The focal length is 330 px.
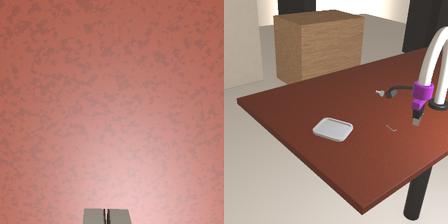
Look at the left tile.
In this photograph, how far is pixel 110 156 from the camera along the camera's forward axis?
0.147 meters

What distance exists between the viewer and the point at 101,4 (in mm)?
114

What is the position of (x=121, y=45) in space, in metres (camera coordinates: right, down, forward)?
(0.003, -0.024, 0.122)

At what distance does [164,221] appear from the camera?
170mm

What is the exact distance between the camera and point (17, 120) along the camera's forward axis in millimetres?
135

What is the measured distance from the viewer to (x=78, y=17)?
11.6 cm

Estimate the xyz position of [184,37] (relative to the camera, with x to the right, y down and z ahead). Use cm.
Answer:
(2.6, -2.7, 12.3)

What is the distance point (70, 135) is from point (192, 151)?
53 mm

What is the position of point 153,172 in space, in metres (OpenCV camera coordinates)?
(0.019, 0.027, 0.153)

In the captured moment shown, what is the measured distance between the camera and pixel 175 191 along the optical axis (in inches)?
6.31

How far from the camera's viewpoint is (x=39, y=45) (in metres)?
0.120

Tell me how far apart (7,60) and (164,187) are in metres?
0.091

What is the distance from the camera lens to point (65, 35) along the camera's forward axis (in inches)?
4.67

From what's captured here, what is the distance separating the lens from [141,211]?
6.52 inches
